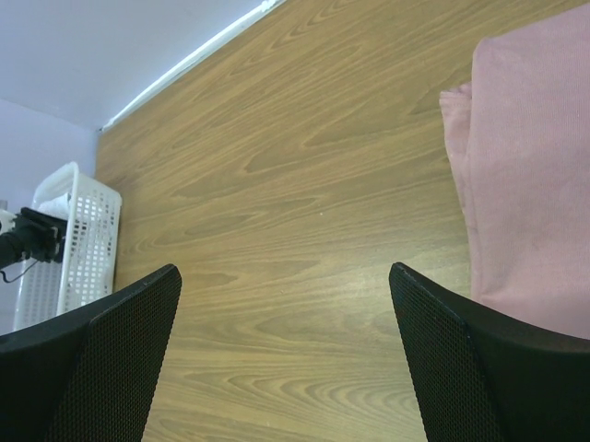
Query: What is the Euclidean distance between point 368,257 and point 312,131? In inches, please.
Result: ~6.8 inches
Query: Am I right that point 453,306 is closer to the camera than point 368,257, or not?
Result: yes
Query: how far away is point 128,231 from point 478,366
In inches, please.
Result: I get 28.8 inches.
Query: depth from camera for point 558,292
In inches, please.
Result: The camera is 7.8 inches from point 558,292.
